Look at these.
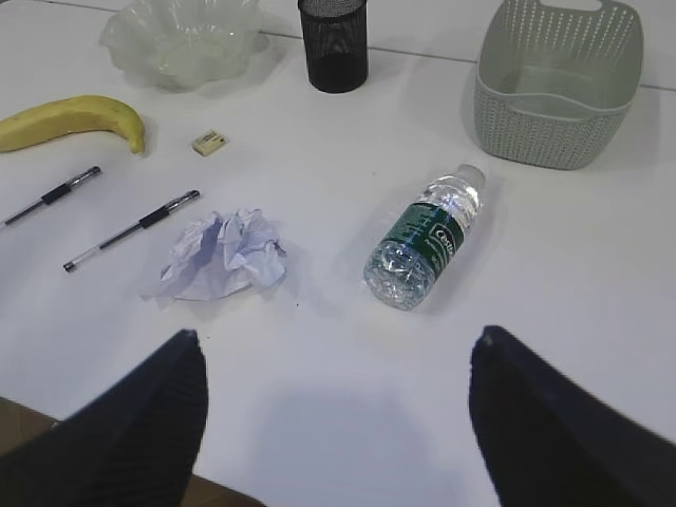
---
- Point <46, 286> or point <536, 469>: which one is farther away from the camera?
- point <46, 286>
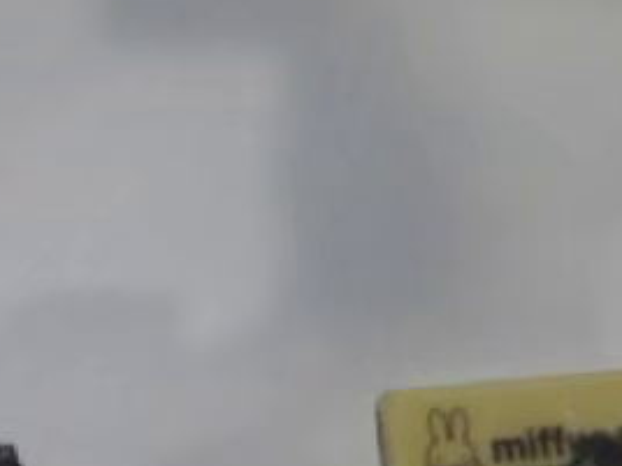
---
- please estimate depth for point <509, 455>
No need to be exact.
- 13 centimeters
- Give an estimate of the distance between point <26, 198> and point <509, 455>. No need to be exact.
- 7 centimeters
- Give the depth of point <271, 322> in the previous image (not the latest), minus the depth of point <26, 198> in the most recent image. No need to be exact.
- 32 centimeters
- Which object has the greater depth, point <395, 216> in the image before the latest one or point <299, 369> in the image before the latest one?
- point <395, 216> in the image before the latest one
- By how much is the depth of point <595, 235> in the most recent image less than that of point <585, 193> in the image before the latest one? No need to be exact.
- 38 centimeters
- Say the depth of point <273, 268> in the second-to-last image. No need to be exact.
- 46 centimeters
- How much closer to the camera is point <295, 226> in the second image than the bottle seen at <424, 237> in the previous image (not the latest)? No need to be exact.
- 29 centimeters
